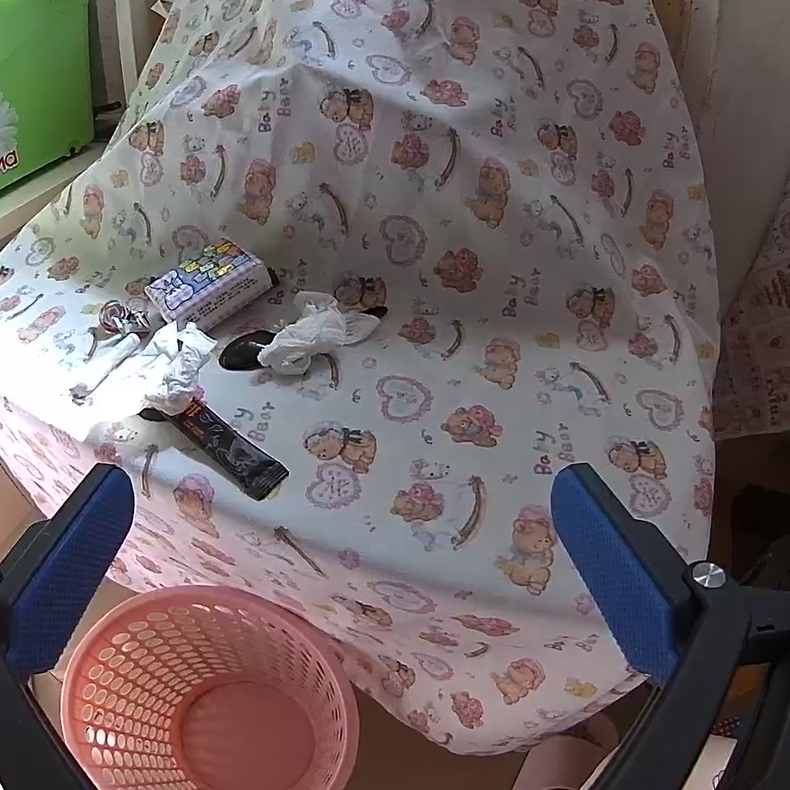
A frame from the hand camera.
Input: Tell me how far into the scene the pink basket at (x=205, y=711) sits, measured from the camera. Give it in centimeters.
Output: 44.6 cm
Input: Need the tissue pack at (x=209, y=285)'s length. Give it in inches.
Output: 2.9 in
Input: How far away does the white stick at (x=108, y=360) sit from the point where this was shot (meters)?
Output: 0.309 m
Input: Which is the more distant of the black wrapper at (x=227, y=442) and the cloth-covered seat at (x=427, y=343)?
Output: the cloth-covered seat
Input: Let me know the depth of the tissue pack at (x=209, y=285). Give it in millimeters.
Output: 318 mm
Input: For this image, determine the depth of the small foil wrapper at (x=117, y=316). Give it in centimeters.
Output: 32.8 cm
